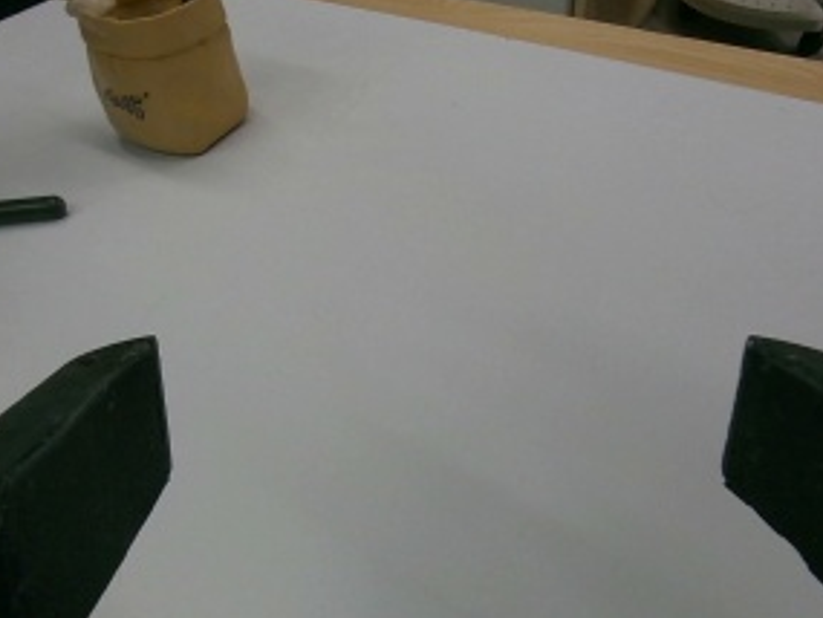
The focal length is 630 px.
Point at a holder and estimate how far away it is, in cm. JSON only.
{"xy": [163, 70], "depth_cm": 31.7}
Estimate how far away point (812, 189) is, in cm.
28.9
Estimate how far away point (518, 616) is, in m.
0.174
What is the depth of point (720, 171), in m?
0.302
